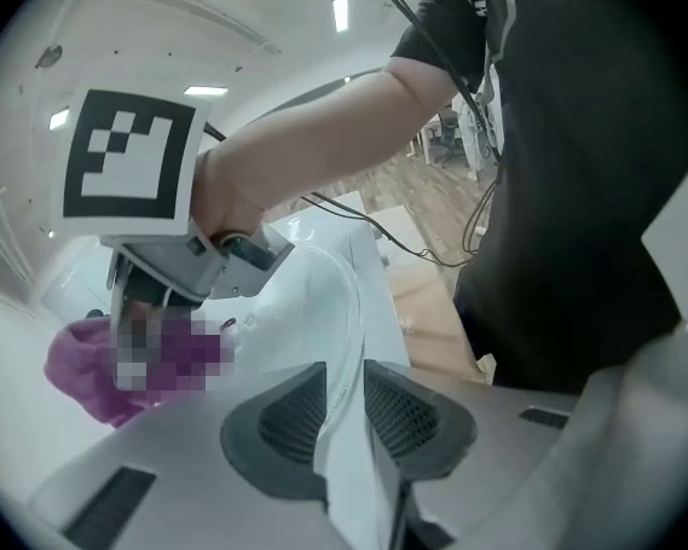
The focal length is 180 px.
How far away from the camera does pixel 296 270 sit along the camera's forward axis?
22.2cm

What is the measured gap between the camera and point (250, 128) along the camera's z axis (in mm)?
92

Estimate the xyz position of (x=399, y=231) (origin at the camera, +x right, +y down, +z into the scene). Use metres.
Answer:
(0.198, -0.155, 0.625)

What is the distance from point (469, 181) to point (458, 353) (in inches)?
110.02

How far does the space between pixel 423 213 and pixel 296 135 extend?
2.174 meters

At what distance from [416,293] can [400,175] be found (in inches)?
119.67

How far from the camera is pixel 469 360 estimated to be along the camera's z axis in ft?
0.974

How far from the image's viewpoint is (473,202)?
1.810 metres

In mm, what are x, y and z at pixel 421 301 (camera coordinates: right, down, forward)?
(187, 64, 420)

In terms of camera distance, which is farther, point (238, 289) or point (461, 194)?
point (461, 194)

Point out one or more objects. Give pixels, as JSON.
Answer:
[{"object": "cloth", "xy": [79, 374]}]

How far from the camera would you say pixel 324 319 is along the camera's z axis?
0.528 feet

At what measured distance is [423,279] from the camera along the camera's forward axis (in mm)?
457

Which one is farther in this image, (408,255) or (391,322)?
(408,255)

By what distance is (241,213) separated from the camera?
0.112 metres

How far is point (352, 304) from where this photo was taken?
15.5 cm

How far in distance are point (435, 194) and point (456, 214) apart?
553mm

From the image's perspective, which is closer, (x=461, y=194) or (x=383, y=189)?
(x=461, y=194)
